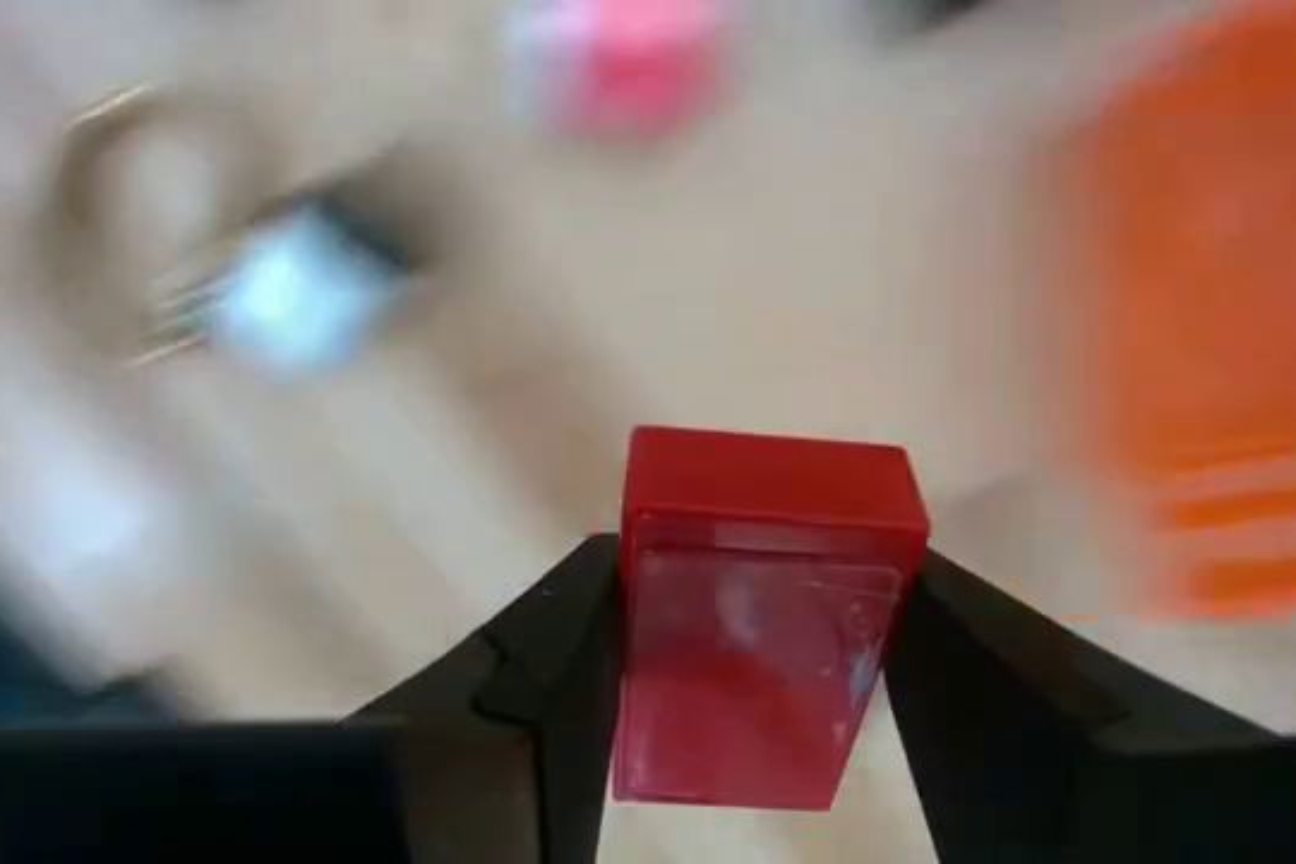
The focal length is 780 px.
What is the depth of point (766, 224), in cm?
18.9
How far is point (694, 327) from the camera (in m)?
0.197
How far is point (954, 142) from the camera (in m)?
0.182
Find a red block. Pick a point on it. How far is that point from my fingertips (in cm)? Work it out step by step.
Where the fingertips would meet: at (752, 568), depth ~ 10.9 cm
Red block: at (776, 524), depth ~ 8.2 cm
Ahead = object depth - fingertip depth = 8.2 - 10.9 = -2.7 cm
Right of the fingertips ~ 0.0 cm
Down from the fingertips ~ -0.9 cm
Total distance = sqrt(ahead**2 + right**2 + down**2) = sqrt((-2.7)**2 + 0.0**2 + (-0.9)**2) = 2.8 cm
